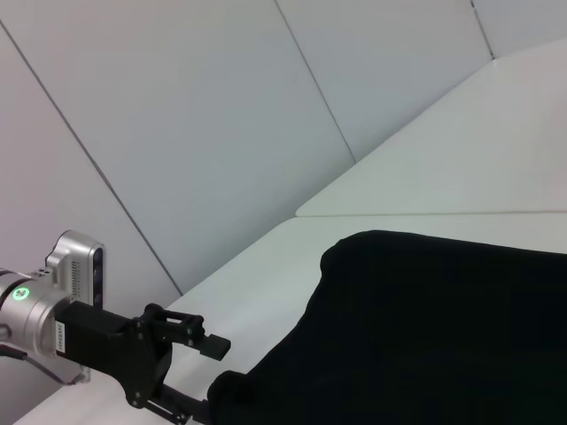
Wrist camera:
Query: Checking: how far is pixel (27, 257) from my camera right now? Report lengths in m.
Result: approx. 0.745 metres
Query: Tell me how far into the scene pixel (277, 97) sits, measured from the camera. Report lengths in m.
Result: approx. 0.902 metres
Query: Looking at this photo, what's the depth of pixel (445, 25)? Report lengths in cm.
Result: approx. 105.2 centimetres
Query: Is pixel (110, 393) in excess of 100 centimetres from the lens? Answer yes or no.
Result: no
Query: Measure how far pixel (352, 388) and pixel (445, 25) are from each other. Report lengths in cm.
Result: approx. 86.6 centimetres
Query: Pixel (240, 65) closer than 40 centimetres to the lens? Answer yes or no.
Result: no
